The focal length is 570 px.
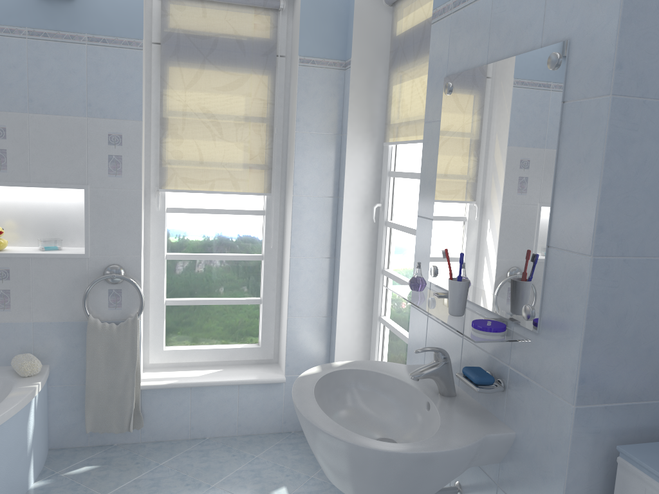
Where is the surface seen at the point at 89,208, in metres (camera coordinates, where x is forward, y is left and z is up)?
(2.78, 1.17, 0.19)

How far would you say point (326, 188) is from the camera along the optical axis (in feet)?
10.1

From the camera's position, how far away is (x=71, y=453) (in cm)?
287

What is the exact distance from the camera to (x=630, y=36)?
1.15 metres

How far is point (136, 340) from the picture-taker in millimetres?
2851

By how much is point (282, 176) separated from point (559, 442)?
2.23 metres

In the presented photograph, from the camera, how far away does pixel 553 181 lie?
4.35 ft

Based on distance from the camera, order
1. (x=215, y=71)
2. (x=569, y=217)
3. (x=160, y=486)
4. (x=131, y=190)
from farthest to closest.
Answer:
1. (x=215, y=71)
2. (x=131, y=190)
3. (x=160, y=486)
4. (x=569, y=217)

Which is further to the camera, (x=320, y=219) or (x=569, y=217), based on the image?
(x=320, y=219)

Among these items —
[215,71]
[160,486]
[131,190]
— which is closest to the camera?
[160,486]

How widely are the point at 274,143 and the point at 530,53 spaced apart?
1.91 metres

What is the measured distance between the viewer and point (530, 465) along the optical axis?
55.1 inches

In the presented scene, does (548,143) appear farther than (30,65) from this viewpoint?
No

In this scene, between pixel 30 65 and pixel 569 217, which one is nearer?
pixel 569 217

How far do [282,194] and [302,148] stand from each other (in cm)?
34

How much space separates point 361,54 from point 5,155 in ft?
5.83

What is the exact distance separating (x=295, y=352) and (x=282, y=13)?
6.05ft

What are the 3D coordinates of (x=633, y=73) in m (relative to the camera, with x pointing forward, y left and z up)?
(1.16, -0.62, 0.36)

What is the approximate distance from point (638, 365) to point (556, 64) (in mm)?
707

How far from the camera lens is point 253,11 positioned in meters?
3.00

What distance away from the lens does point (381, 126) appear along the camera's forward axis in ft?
9.82

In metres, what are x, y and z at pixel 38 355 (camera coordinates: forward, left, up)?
(2.82, 1.43, -0.54)

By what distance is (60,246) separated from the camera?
9.38 feet
